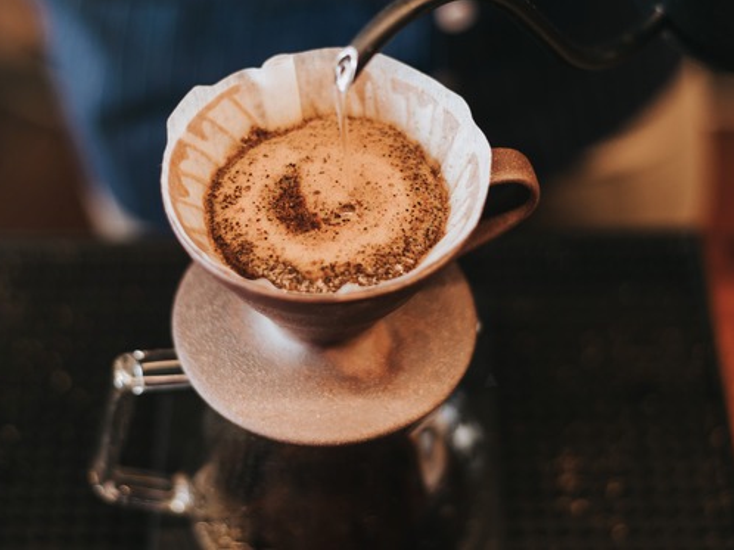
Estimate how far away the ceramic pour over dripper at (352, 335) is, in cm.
58.2
